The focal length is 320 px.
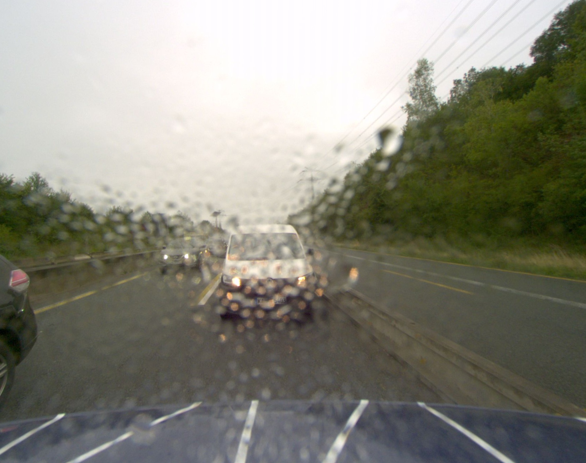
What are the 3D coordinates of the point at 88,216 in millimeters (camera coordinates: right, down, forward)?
(-44744, -3333, 65433)

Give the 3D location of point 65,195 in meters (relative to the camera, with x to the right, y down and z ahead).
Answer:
(-39.91, -6.33, 52.32)

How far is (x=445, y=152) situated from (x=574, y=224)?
22852mm

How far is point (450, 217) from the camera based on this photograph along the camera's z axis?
74.3ft

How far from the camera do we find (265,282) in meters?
5.48

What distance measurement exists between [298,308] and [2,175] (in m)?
54.4

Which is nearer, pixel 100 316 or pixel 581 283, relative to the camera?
pixel 100 316

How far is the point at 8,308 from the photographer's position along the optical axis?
289cm

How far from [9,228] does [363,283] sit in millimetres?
45208

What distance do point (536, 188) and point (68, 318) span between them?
67.8 feet

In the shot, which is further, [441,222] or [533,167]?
[441,222]

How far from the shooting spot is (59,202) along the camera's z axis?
47.4 meters

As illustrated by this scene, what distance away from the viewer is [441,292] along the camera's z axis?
906 cm

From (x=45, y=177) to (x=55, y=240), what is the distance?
984 centimetres

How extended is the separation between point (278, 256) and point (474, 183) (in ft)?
67.7

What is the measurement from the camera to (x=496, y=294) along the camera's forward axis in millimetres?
8829

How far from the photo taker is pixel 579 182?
1423cm

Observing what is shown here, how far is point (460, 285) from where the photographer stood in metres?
10.1

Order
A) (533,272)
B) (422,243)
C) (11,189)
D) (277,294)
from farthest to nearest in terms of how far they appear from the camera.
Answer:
1. (11,189)
2. (422,243)
3. (533,272)
4. (277,294)

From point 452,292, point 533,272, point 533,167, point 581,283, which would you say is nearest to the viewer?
point 452,292

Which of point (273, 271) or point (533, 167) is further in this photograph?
point (533, 167)

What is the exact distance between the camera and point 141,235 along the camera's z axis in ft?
246

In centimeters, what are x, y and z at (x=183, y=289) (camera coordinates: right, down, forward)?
(-360, 188, 1003)
